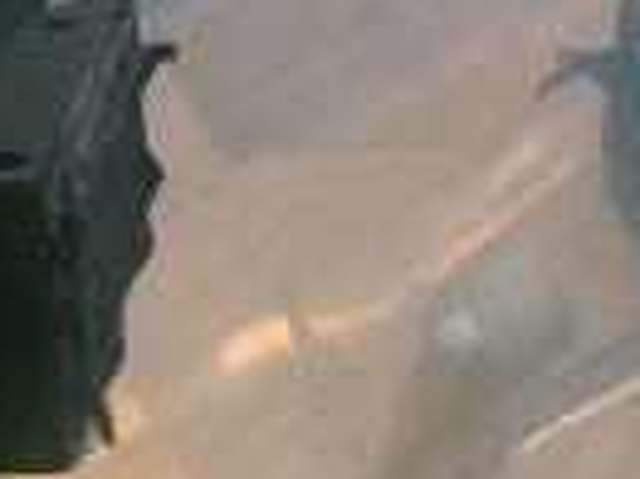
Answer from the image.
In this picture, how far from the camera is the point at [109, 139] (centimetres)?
9

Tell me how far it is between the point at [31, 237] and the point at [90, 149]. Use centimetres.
1

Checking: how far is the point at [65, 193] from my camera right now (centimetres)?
8

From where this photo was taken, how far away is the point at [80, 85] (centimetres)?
9

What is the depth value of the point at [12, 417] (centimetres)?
9

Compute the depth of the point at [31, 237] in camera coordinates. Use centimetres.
8

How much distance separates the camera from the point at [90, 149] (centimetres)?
9

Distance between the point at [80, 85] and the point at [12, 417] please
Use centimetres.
3

